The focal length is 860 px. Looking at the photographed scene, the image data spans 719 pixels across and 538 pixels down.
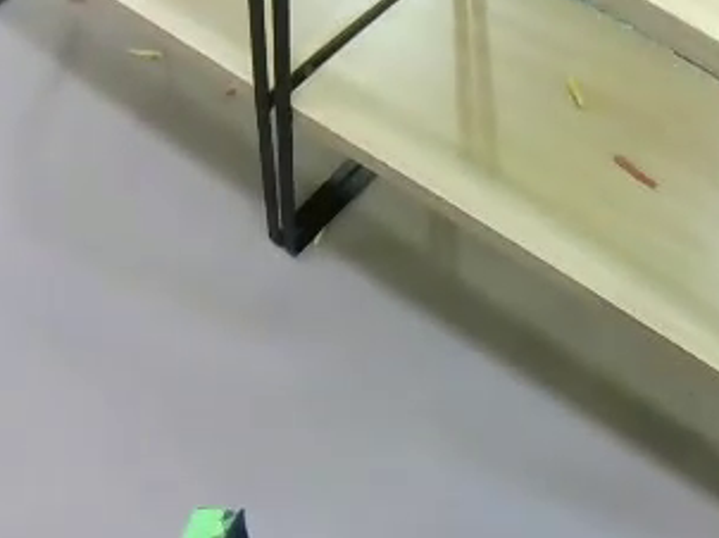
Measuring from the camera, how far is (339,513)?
53.3 cm

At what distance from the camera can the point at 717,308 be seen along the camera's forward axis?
1.409 feet

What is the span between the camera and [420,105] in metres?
0.495

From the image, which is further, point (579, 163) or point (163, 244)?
point (163, 244)

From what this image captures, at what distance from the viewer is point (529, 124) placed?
0.491 meters

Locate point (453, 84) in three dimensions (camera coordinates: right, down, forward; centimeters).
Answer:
(5.5, -11.1, 50.5)

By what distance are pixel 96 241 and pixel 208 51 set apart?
7.58 inches

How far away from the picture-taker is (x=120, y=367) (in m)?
0.581

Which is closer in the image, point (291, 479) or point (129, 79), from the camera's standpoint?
point (291, 479)

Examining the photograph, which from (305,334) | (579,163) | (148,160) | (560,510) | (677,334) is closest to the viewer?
(677,334)

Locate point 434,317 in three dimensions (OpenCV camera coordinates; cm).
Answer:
(5.3, 3.4, 60.6)

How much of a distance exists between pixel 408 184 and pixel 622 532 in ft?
0.879

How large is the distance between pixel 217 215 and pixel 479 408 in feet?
0.794

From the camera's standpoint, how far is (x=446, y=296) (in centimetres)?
61.4

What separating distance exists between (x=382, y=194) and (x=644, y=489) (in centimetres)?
29.3

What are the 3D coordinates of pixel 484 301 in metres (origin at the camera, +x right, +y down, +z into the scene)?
(0.089, 0.023, 0.613)

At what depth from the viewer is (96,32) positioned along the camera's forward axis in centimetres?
74.2

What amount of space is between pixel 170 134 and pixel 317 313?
0.202 m

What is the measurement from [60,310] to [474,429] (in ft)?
1.005

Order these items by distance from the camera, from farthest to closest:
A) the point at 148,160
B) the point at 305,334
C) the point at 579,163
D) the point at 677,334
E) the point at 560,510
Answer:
1. the point at 148,160
2. the point at 305,334
3. the point at 560,510
4. the point at 579,163
5. the point at 677,334

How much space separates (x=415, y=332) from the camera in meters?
0.600

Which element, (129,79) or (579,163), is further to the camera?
(129,79)

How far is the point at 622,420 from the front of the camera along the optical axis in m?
0.567
